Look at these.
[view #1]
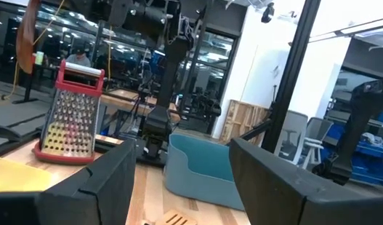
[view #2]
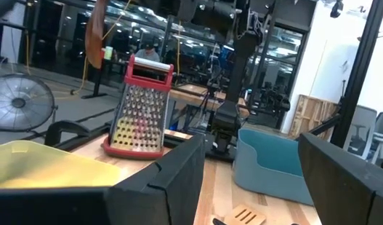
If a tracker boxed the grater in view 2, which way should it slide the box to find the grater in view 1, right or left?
Left

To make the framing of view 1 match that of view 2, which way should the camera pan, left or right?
Left

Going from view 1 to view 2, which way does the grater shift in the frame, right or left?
Right

